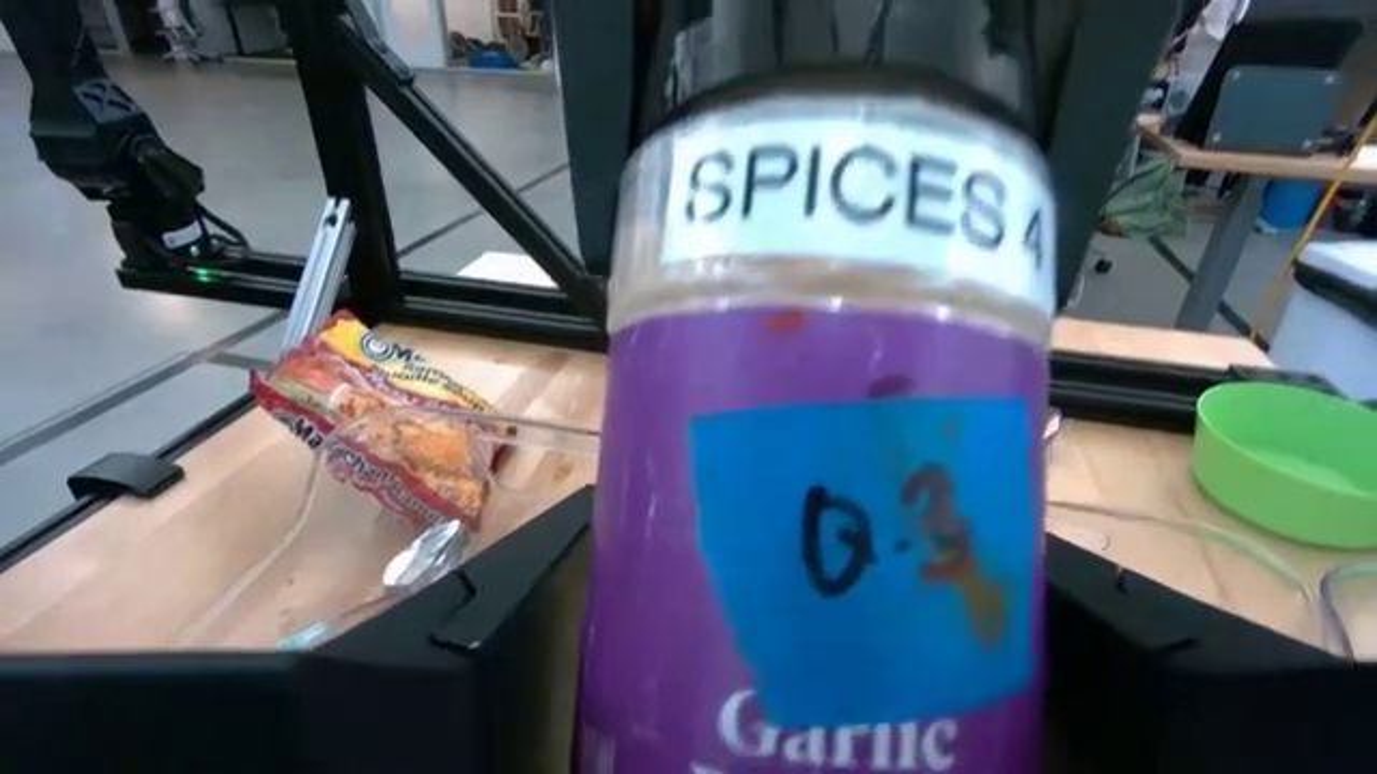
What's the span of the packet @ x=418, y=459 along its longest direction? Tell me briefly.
Judging from the image, the packet @ x=418, y=459 is about 12.3 centimetres long.
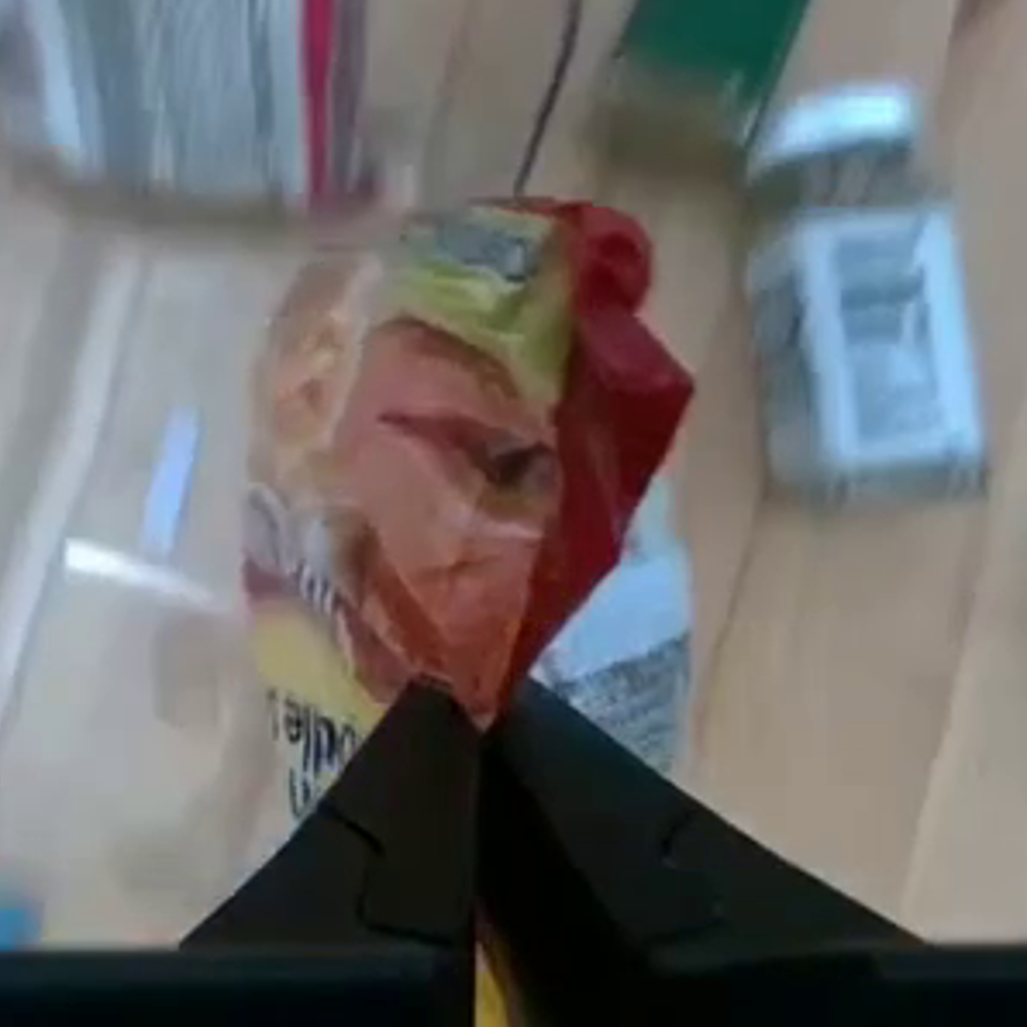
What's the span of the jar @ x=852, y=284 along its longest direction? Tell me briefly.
Judging from the image, the jar @ x=852, y=284 is about 10.6 centimetres long.
